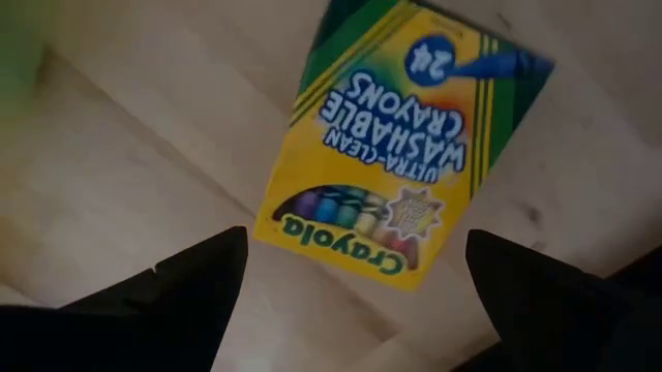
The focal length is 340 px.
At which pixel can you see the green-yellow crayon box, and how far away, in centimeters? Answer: [402, 145], 11 centimetres
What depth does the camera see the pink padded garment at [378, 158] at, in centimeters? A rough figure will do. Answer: I don't see a pink padded garment.
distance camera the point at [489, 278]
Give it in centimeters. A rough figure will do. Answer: From where the picture was taken, the point at [489, 278] is about 9 centimetres away.
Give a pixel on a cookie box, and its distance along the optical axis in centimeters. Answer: There isn't a cookie box in this view.
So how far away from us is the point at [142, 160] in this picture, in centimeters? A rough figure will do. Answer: The distance between the lens and the point at [142, 160] is 15 centimetres.
